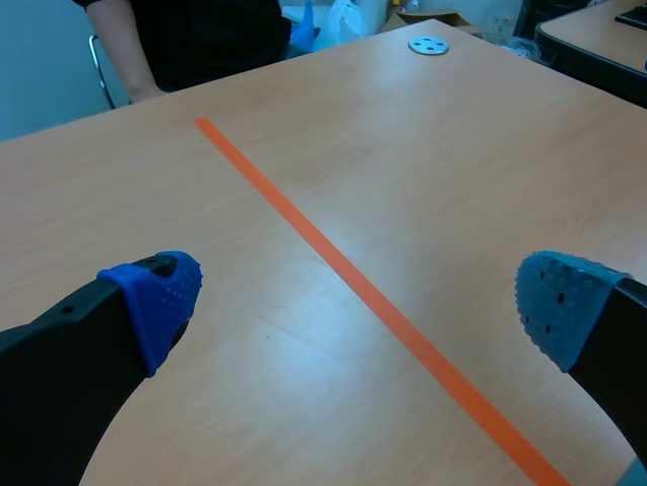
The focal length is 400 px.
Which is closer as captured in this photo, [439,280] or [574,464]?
[574,464]

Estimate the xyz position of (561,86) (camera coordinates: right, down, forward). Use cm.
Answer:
(39.5, -26.0, 65.9)

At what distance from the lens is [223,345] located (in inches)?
13.44

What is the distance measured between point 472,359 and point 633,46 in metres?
0.808

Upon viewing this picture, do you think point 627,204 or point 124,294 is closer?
point 124,294

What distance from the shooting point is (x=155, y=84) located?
861mm

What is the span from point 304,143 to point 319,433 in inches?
14.27

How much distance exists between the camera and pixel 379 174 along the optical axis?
49.3 cm

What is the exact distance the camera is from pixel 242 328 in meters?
0.352

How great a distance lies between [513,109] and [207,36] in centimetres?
61.1

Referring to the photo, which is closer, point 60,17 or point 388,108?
point 388,108

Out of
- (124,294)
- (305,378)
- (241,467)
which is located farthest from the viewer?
(305,378)

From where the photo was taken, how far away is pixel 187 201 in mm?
456

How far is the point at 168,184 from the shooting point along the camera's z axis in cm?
47.3

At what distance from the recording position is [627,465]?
28.3 centimetres

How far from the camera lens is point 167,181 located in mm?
477

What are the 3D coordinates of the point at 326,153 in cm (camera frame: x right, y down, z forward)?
(0.4, -11.6, 51.9)

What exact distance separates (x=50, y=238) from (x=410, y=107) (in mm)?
495

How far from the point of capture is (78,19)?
880 mm

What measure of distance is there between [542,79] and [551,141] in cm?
18.7

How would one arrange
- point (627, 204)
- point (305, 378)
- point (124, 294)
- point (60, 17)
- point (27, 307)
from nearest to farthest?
point (124, 294), point (305, 378), point (27, 307), point (627, 204), point (60, 17)

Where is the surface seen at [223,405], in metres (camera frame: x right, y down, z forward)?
(-0.078, 0.127, 0.309)

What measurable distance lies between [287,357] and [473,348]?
16.0cm
